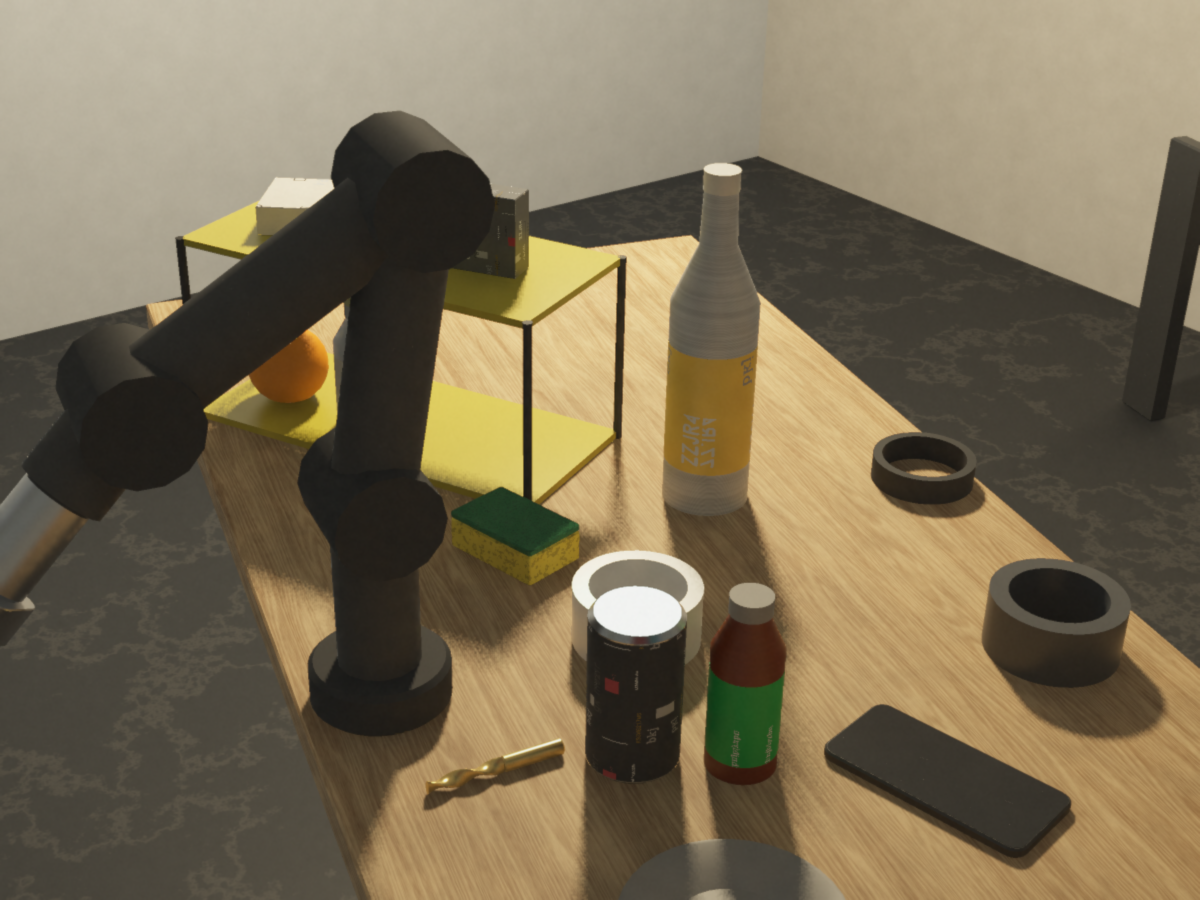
nearest pick (the spot at pixel column 705, row 397, the bottle at column 745, row 689):
the bottle at column 745, row 689
the spot at pixel column 1167, row 620 distance from the can at column 634, row 684:
189.1 cm
lens-to-phone at column 949, row 780 distance:
114.2 cm
farther item, the can at column 634, row 684 vs the spot at pixel column 637, row 125:
the spot at pixel column 637, row 125
